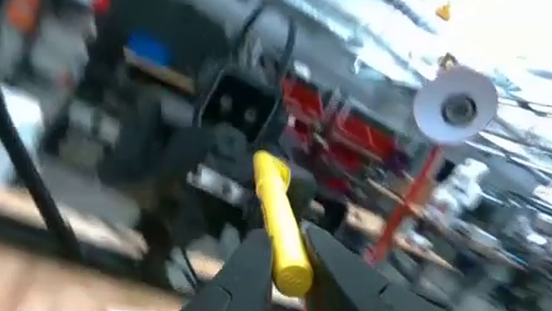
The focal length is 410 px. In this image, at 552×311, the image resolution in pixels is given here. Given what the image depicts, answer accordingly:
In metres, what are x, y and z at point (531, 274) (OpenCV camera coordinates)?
(3.017, 1.423, 5.028)

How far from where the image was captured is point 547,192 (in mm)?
5009

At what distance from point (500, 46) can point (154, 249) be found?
4618 millimetres

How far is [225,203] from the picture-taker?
253mm

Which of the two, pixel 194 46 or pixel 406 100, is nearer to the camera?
pixel 194 46

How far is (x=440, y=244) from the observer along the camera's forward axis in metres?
3.519

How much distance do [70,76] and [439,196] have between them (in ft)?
9.577

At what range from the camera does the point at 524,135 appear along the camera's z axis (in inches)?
197.62

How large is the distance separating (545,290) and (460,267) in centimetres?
176.6

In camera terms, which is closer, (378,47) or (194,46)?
(194,46)

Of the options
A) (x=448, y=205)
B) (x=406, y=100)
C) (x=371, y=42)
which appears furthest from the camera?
(x=406, y=100)

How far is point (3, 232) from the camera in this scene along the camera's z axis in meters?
0.571

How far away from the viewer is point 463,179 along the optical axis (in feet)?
11.080

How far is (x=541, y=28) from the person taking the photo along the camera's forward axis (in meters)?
3.979

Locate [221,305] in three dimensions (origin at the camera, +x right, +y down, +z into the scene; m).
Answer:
(-0.009, 0.024, 0.064)

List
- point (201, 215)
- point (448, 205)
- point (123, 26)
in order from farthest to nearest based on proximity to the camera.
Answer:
point (123, 26) → point (448, 205) → point (201, 215)

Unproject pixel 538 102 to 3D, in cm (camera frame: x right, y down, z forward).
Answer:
(283.6, -57.2, 468.4)

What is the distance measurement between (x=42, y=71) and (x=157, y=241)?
2090 mm

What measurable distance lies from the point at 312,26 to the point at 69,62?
3.132m

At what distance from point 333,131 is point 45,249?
4530mm

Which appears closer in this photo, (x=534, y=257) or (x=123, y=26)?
(x=123, y=26)

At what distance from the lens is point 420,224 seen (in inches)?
135.10

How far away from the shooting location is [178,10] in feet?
13.466
